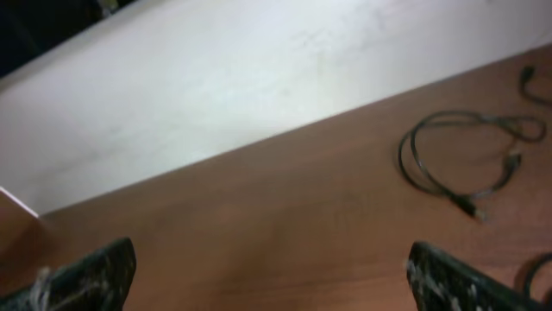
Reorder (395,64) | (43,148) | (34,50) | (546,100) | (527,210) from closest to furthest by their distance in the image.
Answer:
(527,210) < (546,100) < (395,64) < (34,50) < (43,148)

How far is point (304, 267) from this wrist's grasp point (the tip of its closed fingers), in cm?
32.2

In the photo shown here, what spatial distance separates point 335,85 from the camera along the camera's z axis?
0.620 metres

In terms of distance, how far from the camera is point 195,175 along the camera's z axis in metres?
0.722

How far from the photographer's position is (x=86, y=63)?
0.628 m

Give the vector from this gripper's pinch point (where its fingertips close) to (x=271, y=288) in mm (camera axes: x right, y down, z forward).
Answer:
(-3, 150, 290)

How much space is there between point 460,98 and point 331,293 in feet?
1.421

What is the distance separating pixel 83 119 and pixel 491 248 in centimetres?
86.3

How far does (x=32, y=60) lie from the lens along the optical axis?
672 mm

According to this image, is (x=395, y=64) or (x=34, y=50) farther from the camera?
(x=34, y=50)

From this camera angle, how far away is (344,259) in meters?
0.372

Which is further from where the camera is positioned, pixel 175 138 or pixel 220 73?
pixel 175 138

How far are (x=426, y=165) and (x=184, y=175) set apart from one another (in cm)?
57.2

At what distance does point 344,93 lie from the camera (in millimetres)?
631

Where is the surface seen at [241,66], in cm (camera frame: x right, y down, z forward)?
(-7.0, -19.1, 60.7)

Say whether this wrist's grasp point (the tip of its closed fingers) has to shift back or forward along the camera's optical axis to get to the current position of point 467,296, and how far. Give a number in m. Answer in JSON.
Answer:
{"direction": "back", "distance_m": 0.028}

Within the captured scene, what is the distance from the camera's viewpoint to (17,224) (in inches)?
36.03

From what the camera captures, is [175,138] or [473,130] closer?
[473,130]

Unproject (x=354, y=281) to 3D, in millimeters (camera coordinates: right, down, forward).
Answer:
(100, 156, 344)

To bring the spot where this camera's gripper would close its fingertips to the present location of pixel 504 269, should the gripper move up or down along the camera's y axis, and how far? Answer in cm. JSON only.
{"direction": "down", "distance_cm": 8.5}

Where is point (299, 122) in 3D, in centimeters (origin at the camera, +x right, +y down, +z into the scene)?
(6.4, -7.8, 68.3)

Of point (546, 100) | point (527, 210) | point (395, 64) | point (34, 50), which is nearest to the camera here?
point (527, 210)

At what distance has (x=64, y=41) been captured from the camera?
2.085 feet

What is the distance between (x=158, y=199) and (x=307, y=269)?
0.468 m

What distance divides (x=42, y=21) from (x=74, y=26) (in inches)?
2.80

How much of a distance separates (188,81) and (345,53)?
35.1 centimetres

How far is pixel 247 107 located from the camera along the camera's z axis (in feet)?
2.188
